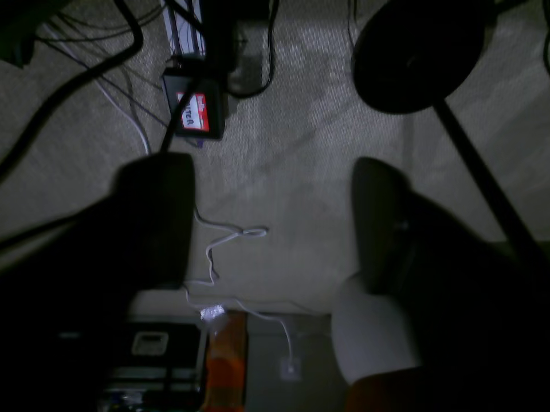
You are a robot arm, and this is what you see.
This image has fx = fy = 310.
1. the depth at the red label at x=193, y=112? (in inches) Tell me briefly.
Roughly 24.1 in from the viewpoint.
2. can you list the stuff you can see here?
there are dark gripper fingers, several cables, a small black box with a label, a round black disc with a pole, a black case and something orange.
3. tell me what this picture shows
it's a dim view past two dark gripper fingers of a greyish surface with cables and some dark equipment around it.
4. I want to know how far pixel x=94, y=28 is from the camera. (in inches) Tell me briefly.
About 22.2 in.
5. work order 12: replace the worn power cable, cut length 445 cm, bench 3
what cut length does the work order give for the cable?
445 cm
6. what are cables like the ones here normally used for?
carrying power or data
